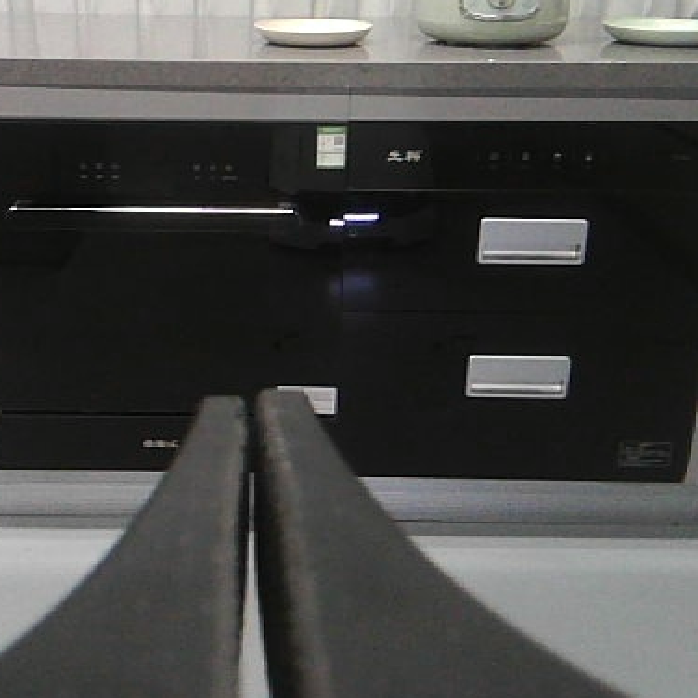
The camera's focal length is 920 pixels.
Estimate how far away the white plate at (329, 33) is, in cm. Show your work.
Physical size: about 16.6 cm
Edge pixels: (262, 33), (366, 33)
Size in pixels = 366 - 262 = 104 px
Depth = focal length * physical size / size in pixels = 920 * 16.6 / 104 = 146.8 cm
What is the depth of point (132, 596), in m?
0.072
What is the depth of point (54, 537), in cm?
157.6
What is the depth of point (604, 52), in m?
1.406
